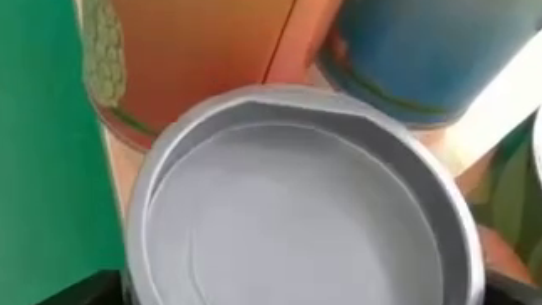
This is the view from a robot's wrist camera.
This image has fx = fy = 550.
**Say the depth of the eighth can seen at (301, 267).**
101 mm

**Is pixel (272, 66) nearer to the point the photo was taken from than pixel (423, 188)?**
No

**which one closer to camera, pixel (366, 57) or pixel (264, 275)?**
Pixel (264, 275)

**From where this photo was taken, how far away is pixel (460, 243)?**
101 mm

**How much distance separates the camera from pixel (470, 128)?**
203 mm

